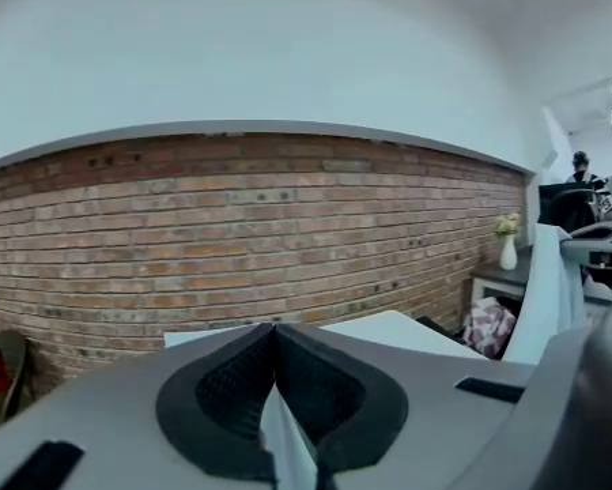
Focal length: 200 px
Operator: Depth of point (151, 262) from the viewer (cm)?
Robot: 58.7
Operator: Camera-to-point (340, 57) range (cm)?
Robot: 60.8
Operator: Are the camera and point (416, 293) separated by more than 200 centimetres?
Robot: No
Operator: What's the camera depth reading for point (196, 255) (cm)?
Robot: 64.0
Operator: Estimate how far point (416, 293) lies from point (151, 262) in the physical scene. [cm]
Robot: 117.4
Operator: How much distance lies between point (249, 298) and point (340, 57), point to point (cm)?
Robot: 97.5
